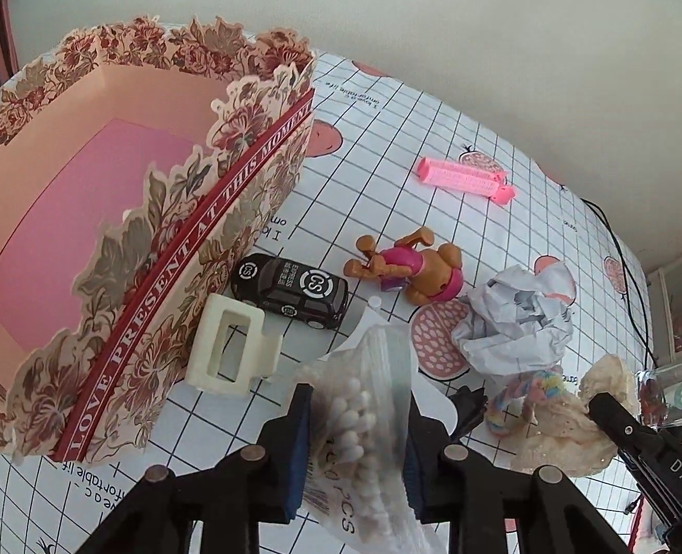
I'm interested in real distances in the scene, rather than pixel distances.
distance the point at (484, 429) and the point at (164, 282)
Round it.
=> Somewhere around 9 inches.
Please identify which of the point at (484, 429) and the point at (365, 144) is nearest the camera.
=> The point at (484, 429) is closer.
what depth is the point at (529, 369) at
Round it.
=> 7 inches, roughly.
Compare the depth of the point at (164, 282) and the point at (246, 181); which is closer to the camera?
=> The point at (164, 282) is nearer.
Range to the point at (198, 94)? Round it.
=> 8 inches, roughly.
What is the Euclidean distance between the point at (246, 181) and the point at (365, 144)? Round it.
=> Around 7 inches, point to point.
